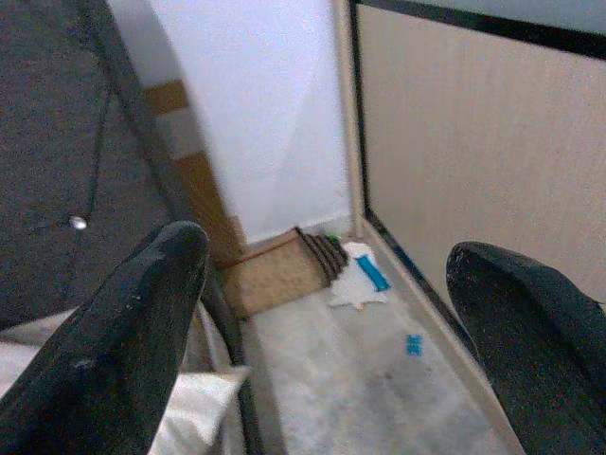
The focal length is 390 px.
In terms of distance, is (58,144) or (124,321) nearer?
(124,321)

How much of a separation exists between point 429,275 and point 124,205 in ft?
2.29

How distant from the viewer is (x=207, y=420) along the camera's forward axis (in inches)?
16.88

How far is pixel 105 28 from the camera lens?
0.49 meters

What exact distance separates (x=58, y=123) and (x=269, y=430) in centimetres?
71.4

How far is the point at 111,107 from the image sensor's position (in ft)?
1.72

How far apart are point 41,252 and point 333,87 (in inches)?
30.47

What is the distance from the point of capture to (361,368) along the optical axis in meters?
0.92

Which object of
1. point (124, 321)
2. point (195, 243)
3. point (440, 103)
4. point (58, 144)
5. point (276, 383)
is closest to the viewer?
point (124, 321)

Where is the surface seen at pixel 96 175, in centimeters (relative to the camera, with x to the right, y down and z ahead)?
(-30.8, -7.5, 56.6)

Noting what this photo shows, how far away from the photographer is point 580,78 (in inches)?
15.95

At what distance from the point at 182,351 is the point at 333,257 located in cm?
113.5

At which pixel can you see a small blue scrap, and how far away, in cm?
(412, 345), 94.7 cm

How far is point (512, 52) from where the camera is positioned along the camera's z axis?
1.576ft

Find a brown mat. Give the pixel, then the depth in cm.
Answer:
(275, 274), 112.7 cm

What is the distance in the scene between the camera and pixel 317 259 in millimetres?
1176

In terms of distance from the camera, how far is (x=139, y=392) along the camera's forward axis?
66 mm

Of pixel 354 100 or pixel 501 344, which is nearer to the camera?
pixel 501 344

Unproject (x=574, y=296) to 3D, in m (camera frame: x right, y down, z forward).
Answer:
(0.048, 0.012, 0.067)
